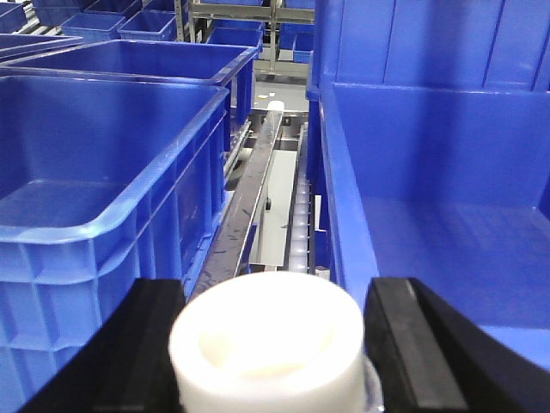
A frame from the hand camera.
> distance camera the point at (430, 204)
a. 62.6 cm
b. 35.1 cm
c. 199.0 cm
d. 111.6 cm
a
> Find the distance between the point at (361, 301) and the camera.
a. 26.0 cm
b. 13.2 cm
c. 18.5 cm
c
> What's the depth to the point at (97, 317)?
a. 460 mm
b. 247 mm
b
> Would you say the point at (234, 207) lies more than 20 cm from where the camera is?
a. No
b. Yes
b
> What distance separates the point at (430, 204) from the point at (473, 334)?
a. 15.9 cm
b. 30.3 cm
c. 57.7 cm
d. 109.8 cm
c
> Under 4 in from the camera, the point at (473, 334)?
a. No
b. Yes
b
